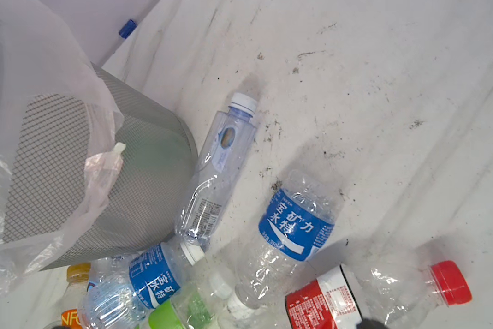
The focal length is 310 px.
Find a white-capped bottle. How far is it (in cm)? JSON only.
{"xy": [216, 161], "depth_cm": 38.0}
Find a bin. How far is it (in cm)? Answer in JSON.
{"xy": [111, 161], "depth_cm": 27.7}
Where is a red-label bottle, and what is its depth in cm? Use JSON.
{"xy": [327, 314], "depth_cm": 29.2}
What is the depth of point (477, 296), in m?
0.27
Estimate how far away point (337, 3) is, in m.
0.38
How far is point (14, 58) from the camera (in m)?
0.21
